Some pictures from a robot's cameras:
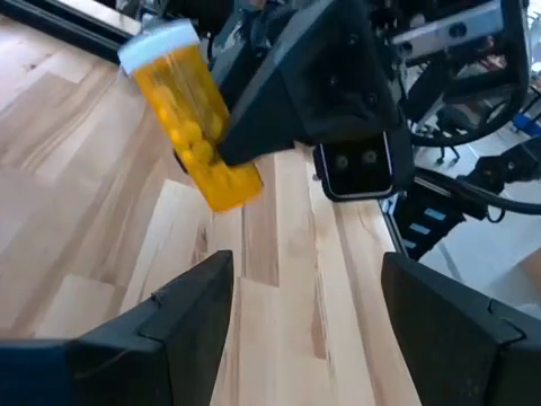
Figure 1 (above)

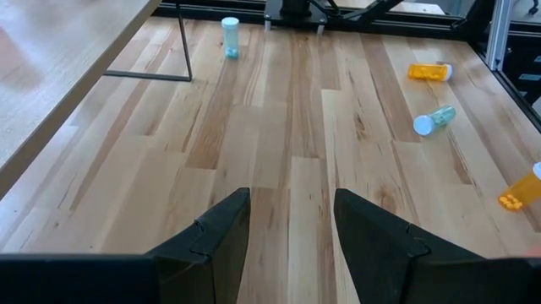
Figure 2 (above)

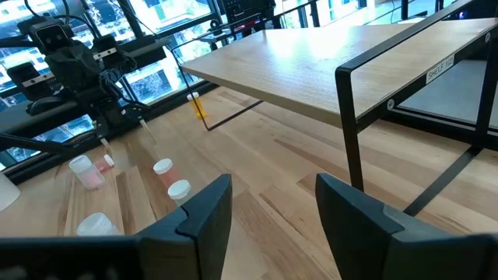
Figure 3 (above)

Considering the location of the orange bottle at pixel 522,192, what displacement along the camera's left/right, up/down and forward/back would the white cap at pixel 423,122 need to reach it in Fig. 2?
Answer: right: 6.9 cm, then down: 8.5 cm, then back: 7.2 cm
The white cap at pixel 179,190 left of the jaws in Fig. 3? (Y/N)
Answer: Y
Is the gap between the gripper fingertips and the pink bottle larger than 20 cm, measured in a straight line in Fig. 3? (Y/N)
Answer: Y
